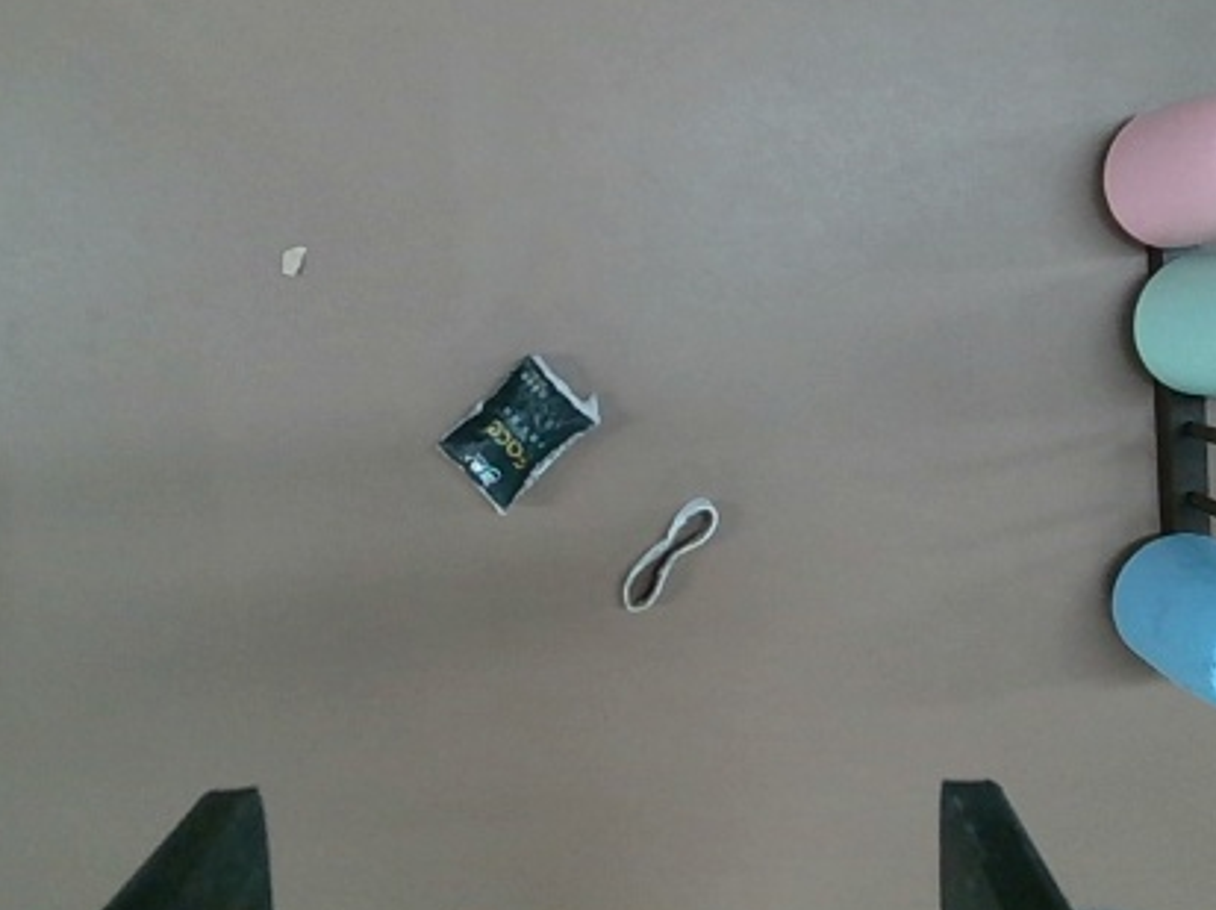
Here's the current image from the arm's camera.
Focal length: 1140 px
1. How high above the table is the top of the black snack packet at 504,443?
2.9 centimetres.
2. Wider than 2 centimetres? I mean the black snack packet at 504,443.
Yes.
